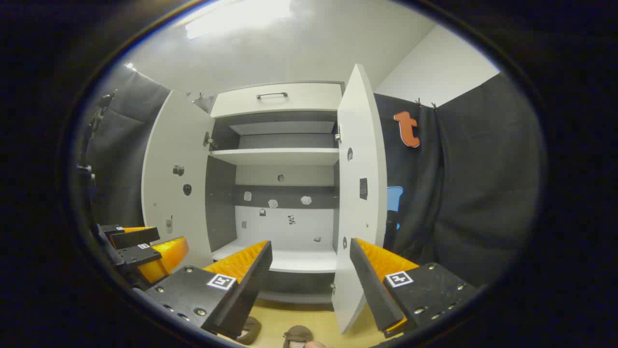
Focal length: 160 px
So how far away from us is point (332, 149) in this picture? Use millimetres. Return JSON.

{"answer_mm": 463}

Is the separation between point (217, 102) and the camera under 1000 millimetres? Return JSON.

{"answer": true}

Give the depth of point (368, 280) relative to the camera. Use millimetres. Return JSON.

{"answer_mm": 80}

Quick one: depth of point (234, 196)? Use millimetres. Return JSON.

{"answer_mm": 711}

